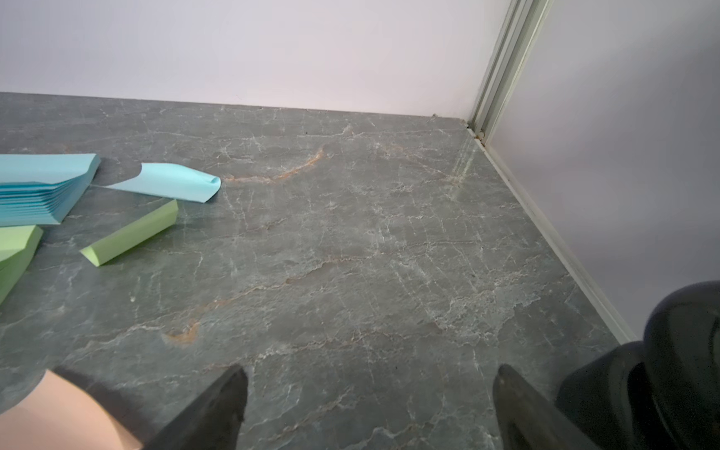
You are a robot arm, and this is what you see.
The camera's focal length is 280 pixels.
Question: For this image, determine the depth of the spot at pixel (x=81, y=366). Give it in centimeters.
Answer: about 16.4 cm

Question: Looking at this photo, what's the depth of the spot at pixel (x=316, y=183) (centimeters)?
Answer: about 29.2 cm

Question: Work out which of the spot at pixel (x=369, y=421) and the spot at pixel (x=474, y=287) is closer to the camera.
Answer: the spot at pixel (x=369, y=421)

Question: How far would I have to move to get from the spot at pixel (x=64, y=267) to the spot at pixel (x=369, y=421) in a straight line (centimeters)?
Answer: about 23.0 cm

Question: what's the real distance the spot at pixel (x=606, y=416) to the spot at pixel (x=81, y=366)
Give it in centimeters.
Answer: about 28.4 cm

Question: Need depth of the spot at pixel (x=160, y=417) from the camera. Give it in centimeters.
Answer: about 15.1 cm

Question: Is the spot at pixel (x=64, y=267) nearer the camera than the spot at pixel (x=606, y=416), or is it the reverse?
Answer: the spot at pixel (x=606, y=416)

